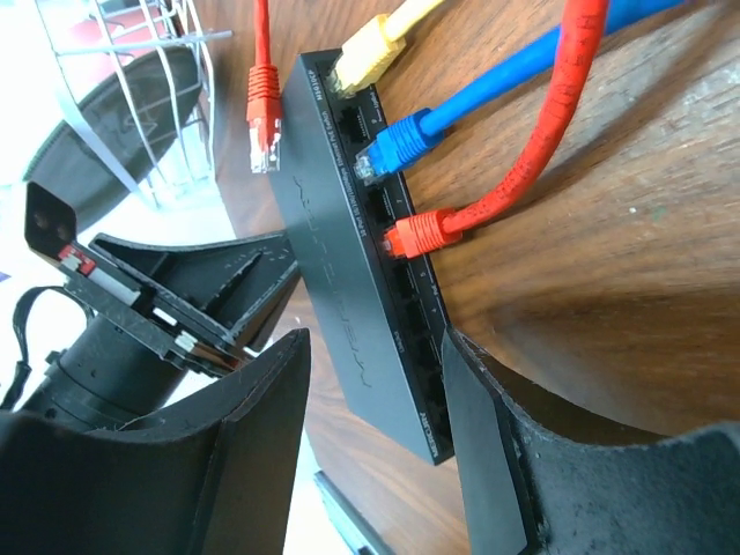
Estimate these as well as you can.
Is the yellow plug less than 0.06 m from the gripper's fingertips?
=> No.
